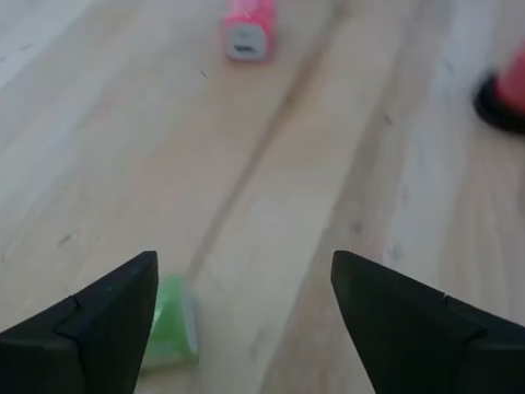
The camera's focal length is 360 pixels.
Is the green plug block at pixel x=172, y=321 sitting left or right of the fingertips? left
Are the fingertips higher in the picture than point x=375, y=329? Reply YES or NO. YES
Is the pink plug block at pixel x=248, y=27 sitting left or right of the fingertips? right
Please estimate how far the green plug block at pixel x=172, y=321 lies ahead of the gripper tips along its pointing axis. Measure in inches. 0.4
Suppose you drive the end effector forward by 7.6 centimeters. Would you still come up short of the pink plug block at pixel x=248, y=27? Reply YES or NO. YES
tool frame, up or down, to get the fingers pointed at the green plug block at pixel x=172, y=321 down
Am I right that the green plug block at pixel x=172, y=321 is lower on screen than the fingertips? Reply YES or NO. YES
